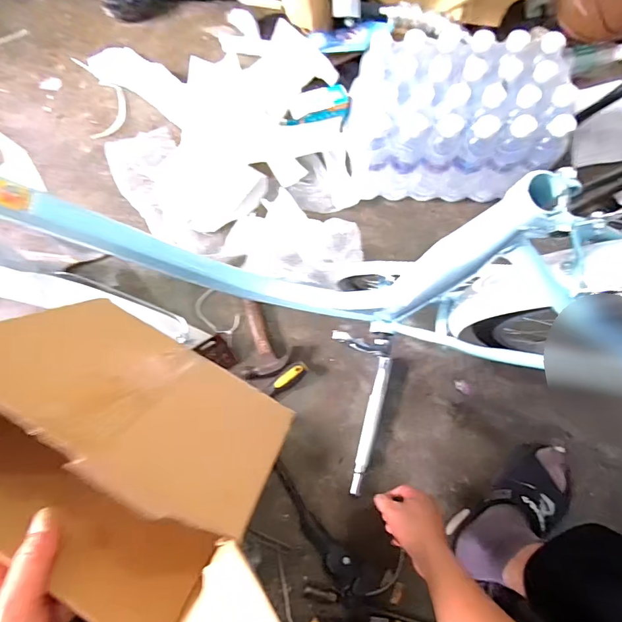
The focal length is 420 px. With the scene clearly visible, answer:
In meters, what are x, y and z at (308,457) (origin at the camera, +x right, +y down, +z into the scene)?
(-0.005, 0.259, 0.736)

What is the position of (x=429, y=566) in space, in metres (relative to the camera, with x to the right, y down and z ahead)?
(0.132, 0.284, 0.464)

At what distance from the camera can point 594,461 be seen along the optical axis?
764 mm

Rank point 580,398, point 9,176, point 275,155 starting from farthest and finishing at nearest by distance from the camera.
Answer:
1. point 275,155
2. point 580,398
3. point 9,176

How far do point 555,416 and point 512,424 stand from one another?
0.077m

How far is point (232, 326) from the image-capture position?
2.702 feet

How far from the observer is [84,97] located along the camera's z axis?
38.55 inches

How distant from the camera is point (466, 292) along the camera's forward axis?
0.550m

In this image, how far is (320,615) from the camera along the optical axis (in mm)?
673

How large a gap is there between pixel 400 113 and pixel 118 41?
0.763m

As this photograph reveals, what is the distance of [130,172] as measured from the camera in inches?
35.39

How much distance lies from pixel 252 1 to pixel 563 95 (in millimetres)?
778

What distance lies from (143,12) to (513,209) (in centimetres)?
116.2

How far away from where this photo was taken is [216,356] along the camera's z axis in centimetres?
75.4

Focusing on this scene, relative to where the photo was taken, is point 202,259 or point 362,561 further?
point 362,561

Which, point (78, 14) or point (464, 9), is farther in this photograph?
point (78, 14)

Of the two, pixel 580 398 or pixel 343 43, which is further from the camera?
pixel 343 43

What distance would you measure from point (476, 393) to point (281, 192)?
1.827ft

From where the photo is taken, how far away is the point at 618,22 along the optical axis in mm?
893

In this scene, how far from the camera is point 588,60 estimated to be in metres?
0.929

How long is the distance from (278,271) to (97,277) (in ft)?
1.228

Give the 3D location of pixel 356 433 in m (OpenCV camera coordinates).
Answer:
(0.082, 0.220, 0.748)

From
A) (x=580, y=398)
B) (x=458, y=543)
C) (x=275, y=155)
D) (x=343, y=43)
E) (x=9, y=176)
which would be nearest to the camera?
(x=9, y=176)
